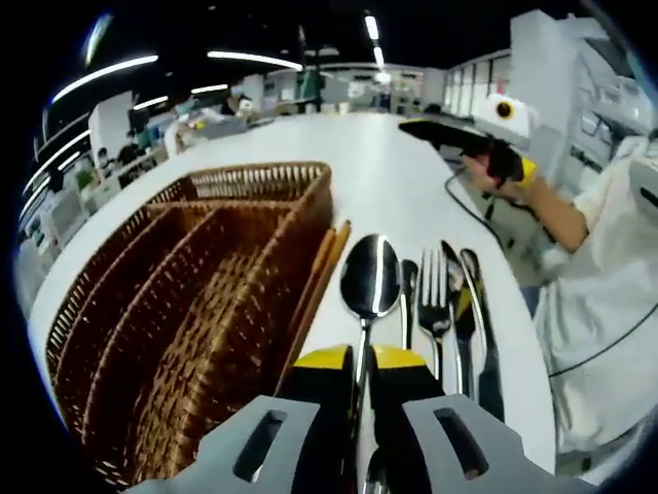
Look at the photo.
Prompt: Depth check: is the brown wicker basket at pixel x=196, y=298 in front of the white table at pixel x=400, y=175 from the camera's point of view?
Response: yes

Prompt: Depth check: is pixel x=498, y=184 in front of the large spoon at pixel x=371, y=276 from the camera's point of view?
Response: no

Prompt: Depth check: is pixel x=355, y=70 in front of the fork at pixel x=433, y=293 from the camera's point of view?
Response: no

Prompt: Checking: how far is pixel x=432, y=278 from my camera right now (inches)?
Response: 6.5 inches

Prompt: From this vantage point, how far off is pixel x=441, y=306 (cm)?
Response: 14.4 centimetres

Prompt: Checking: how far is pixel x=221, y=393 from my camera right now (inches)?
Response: 2.7 inches

